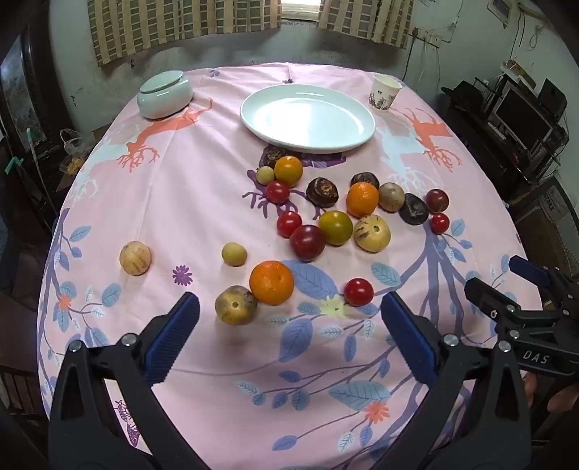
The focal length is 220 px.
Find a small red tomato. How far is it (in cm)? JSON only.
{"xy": [358, 291], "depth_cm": 22.0}
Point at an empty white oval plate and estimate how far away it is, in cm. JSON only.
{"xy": [308, 118], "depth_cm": 40.7}
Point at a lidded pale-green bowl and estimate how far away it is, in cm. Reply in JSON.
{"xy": [165, 94], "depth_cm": 36.0}
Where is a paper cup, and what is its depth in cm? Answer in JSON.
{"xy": [385, 92], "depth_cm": 40.3}
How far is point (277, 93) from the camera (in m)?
0.430
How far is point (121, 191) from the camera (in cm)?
28.8
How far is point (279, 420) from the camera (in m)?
0.164
